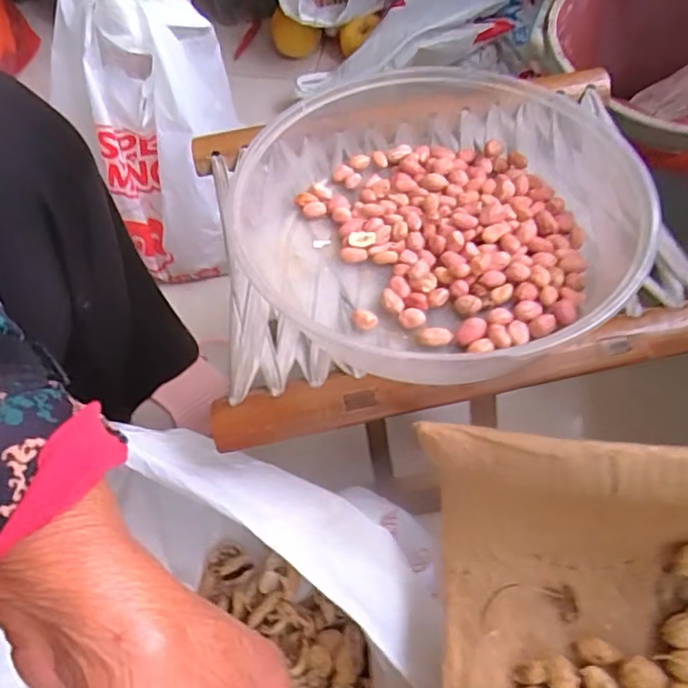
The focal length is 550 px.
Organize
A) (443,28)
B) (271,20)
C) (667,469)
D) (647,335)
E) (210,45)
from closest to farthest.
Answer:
(667,469)
(647,335)
(210,45)
(443,28)
(271,20)

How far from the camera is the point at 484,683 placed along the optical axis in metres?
0.28

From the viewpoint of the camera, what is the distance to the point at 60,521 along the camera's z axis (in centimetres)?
17.8

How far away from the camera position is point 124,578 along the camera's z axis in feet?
0.59

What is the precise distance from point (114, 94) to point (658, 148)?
52.9 cm

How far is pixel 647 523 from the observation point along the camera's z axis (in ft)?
0.88

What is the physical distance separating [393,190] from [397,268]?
67 mm

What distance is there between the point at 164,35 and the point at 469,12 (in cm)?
42.1

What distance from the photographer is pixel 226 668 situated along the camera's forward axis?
18.4cm

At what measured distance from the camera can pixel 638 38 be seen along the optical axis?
0.58 meters

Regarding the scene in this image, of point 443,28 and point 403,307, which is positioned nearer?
point 403,307

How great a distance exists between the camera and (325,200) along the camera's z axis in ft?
1.26

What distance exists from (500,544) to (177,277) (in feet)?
1.83

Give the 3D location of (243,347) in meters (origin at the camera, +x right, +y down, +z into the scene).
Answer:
(-0.062, 0.002, 0.337)

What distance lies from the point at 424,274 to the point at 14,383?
228 millimetres

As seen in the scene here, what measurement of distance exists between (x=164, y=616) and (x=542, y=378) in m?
0.23

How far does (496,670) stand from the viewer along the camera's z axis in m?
0.28

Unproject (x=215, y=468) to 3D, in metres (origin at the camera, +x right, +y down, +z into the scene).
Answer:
(-0.080, 0.077, 0.341)

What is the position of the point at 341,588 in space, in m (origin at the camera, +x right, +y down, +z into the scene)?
(-0.001, 0.142, 0.318)

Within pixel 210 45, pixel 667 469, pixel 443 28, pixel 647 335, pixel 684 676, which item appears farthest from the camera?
pixel 443 28

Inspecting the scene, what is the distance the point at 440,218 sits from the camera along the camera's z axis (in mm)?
359

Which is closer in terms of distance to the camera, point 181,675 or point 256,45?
point 181,675

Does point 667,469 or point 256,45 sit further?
point 256,45
